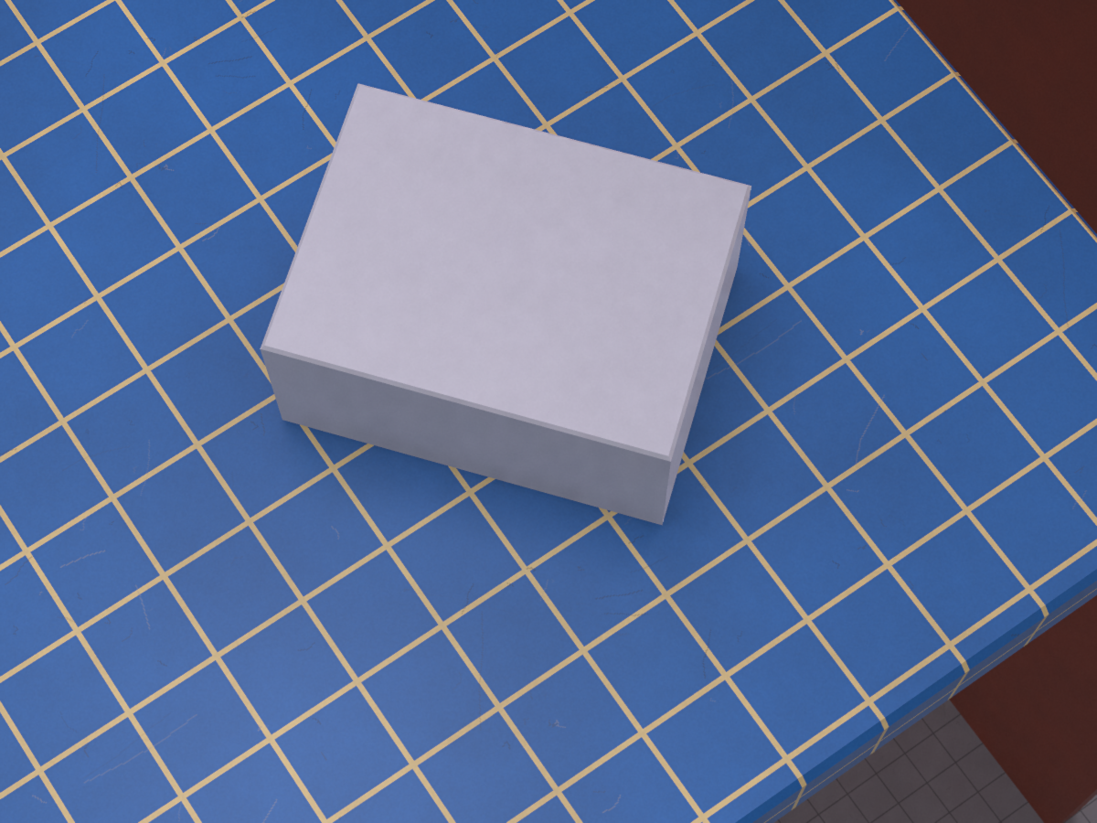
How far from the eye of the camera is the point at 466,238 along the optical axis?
511 mm

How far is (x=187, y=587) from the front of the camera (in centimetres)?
52.9

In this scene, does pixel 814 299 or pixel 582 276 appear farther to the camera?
pixel 814 299

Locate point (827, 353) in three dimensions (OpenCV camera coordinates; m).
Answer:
(0.067, -0.014, 0.550)

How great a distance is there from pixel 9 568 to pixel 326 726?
0.276 ft

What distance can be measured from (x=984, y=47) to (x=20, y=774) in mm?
554

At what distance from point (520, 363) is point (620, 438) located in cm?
2.8

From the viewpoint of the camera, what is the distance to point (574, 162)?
1.698 feet

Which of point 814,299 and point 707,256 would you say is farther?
point 814,299

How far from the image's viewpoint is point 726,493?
1.761ft

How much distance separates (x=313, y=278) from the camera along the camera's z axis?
0.51 metres

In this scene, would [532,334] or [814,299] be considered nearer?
[532,334]

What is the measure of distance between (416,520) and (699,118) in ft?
0.42

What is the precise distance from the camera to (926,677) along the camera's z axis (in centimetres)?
52.1

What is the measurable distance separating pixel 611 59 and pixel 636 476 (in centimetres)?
12.6

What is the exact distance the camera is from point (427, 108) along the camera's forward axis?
1.715 feet

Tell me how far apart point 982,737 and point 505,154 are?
100.7 centimetres

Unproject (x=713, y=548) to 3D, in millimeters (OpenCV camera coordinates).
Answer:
(39, 32, 532)

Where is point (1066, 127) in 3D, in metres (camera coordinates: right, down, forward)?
(0.205, -0.112, 0.899)

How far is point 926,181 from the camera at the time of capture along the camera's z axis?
1.857 feet

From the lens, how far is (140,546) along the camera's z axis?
0.53m
